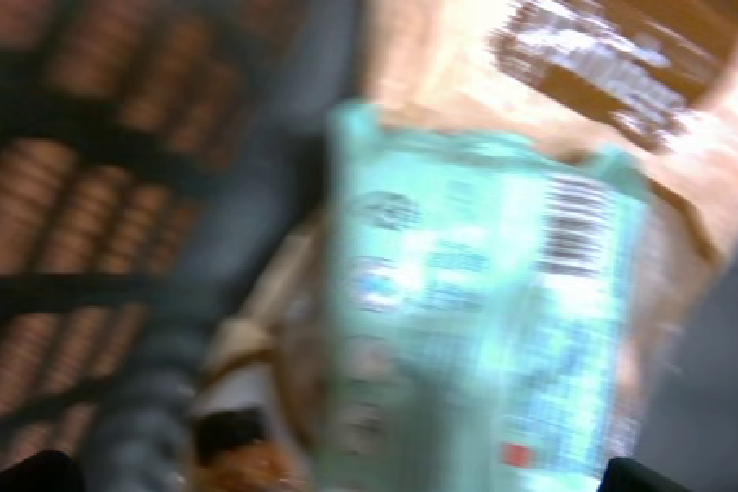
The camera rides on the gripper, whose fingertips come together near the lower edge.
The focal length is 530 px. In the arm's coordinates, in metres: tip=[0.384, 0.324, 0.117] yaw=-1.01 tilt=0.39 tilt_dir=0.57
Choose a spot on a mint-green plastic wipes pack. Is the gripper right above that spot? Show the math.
Mint-green plastic wipes pack: pixel (483, 233)
Spot straight below the gripper: (329, 425)
Gap right in the picture ≈ 0.035 m
Gap up in the picture ≈ 0.046 m
Picture right, in the arm's axes = (cos(yaw), sin(yaw)) = (cos(-1.01), sin(-1.01)) = (0.532, -0.847)
Picture up, in the arm's axes = (-sin(yaw), cos(yaw)) = (0.847, 0.532)
Move = gap right × picture right + gap up × picture up = 0.035 × (0.532, -0.847) + 0.046 × (0.847, 0.532) = (0.058, -0.005) m
Goal = tip + move = (0.384, 0.324) + (0.058, -0.005) = (0.442, 0.319) m
Distance to move = √(0.058² + (-0.005)²) = 0.058 m
Lined up (within 0.02 m)? 0.058 ≥ 0.02, so no
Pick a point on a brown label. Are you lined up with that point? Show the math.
Brown label: pixel (628, 57)
Spot straight below the gripper: (329, 425)
Gap right in the picture ≈ 0.088 m
Gap up in the picture ≈ 0.101 m
Picture right, in the arm's axes = (cos(yaw), sin(yaw)) = (cos(-1.01), sin(-1.01)) = (0.532, -0.847)
Picture up, in the arm's axes = (-sin(yaw), cos(yaw)) = (0.847, 0.532)
Move = gap right × picture right + gap up × picture up = 0.088 × (0.532, -0.847) + 0.101 × (0.847, 0.532) = (0.132, -0.021) m
Goal = tip + move = (0.384, 0.324) + (0.132, -0.021) = (0.516, 0.303) m
Distance to move = √(0.132² + (-0.021)²) = 0.134 m
Lined up (within 0.02 m)? 0.134 ≥ 0.02, so no
